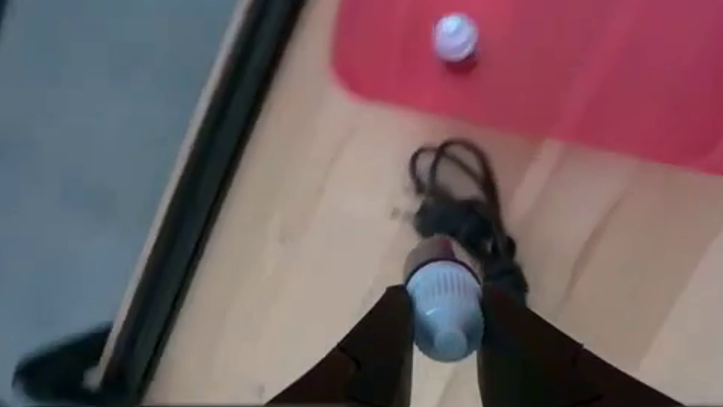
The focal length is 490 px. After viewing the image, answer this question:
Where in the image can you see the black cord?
[462, 206]

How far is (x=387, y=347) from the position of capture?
73 mm

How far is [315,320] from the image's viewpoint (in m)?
0.278

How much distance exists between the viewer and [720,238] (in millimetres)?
216

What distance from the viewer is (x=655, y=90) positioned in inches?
8.79

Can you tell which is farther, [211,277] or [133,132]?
[133,132]

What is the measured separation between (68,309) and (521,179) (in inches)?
49.06

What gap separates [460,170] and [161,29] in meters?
1.044

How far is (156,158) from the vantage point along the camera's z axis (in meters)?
1.119

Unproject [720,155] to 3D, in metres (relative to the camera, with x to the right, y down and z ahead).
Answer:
(0.168, -0.023, 0.216)

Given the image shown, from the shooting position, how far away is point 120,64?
1.137 meters

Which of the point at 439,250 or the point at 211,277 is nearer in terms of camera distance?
the point at 439,250

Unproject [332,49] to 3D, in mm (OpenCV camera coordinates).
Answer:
(-15, -83, 270)

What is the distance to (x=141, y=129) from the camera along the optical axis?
1.128m

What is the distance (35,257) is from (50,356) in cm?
109.3

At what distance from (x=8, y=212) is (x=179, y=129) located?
0.502 meters

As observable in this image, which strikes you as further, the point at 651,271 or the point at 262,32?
the point at 262,32

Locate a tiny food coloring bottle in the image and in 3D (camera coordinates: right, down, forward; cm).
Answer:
[442, 312], at (1.5, 2.0, 9.0)

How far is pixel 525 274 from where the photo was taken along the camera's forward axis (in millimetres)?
243
